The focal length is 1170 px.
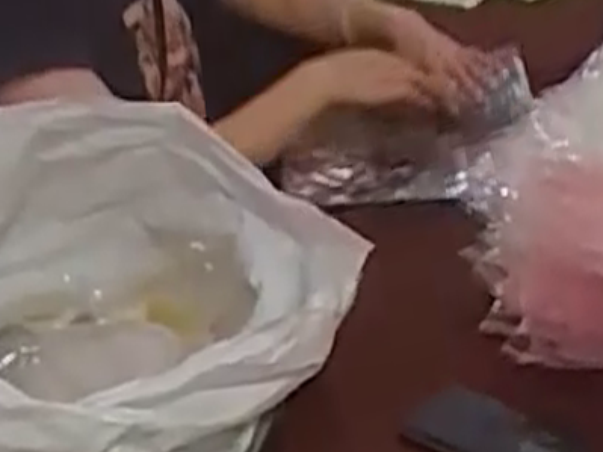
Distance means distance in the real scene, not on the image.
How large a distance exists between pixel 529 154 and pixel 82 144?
438mm

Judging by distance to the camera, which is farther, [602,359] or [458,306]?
[458,306]

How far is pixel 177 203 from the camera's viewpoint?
1208mm

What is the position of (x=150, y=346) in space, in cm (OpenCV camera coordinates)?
(-13.2, 10.6, 106.0)

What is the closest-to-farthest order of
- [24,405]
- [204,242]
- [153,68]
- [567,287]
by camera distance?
[24,405]
[567,287]
[204,242]
[153,68]

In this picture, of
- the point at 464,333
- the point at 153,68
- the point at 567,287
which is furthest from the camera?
the point at 153,68

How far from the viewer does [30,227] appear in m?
1.21

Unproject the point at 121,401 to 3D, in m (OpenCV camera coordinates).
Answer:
(-0.131, 0.129, 0.889)

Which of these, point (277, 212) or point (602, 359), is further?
point (277, 212)

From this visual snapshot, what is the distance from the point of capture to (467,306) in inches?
42.72

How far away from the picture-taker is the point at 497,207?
3.440ft

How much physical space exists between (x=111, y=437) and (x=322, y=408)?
0.26 m

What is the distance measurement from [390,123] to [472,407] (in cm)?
46.8

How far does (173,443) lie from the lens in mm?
871

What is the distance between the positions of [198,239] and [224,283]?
5.3 cm

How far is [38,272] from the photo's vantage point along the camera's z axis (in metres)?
1.26

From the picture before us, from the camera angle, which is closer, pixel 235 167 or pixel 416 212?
pixel 235 167

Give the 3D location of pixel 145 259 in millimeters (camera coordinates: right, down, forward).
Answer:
(-163, 35, 1265)

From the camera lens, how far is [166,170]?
1195 millimetres

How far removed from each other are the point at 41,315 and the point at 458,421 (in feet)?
1.25

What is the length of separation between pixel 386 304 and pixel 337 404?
99mm

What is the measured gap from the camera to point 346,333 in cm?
109.7

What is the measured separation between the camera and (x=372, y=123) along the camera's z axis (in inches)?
53.36
